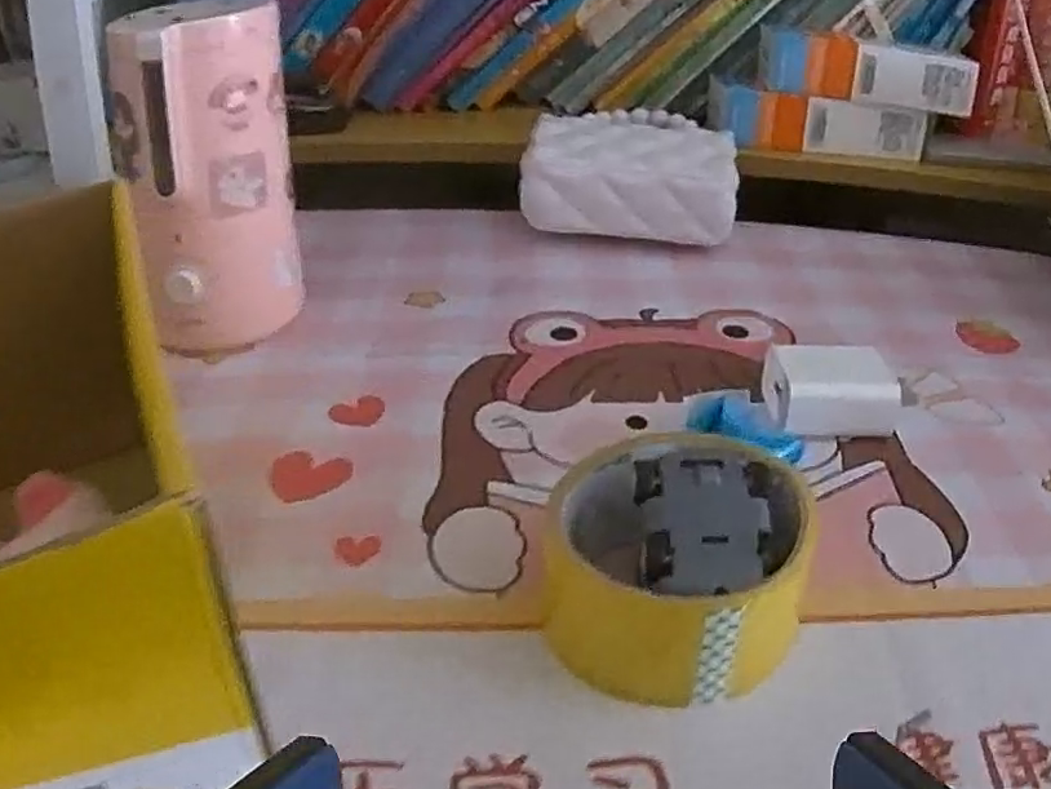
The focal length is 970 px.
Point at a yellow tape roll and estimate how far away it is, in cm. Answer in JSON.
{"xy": [634, 643], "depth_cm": 27.4}
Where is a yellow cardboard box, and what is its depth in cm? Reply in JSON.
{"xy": [17, 300], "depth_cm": 30.6}
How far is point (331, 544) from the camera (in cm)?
33.7
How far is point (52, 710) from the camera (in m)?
0.174
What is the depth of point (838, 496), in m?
0.375
